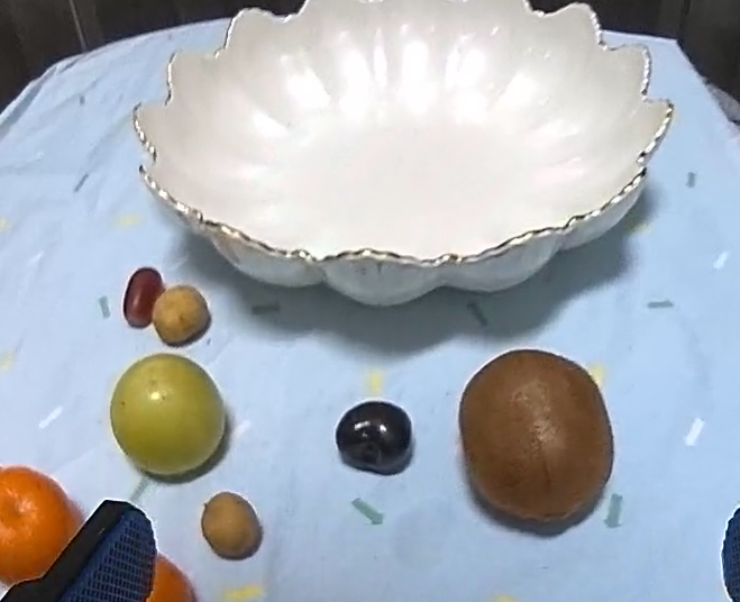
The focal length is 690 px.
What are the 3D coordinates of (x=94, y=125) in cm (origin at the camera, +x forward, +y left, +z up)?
(46.9, 20.4, 12.8)

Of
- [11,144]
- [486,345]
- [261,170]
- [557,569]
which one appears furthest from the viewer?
[11,144]

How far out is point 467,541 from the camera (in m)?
0.243

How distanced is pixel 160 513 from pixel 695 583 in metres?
0.208

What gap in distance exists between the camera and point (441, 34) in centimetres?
44.3

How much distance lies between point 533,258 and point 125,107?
13.84 inches

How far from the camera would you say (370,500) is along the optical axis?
26.0 centimetres

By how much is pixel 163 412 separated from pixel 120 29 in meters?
0.543

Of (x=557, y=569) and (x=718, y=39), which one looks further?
(x=718, y=39)

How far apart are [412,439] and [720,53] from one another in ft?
1.465

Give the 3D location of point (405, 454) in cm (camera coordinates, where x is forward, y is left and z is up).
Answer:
(26.0, -1.3, -5.9)

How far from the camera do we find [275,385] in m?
0.303

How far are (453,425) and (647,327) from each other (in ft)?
0.341

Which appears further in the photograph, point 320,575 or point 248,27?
point 248,27

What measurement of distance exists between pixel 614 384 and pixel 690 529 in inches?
2.92

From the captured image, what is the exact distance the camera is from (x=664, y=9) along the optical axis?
0.528m

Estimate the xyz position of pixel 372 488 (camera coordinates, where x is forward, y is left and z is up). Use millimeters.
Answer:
(263, 0, -73)

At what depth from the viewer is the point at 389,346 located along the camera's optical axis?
1.030ft

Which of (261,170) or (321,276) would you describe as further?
(261,170)

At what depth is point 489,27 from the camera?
1.412 ft

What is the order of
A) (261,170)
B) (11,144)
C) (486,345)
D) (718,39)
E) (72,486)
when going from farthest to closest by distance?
(718,39)
(11,144)
(261,170)
(486,345)
(72,486)

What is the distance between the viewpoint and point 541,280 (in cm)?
33.2

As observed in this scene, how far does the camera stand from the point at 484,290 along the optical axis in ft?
0.990
